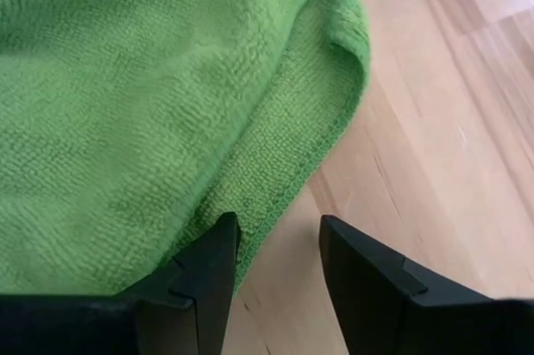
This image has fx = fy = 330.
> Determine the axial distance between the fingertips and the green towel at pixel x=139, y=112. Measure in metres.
Something like 0.010 m.
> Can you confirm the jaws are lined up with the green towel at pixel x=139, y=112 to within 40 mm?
No.
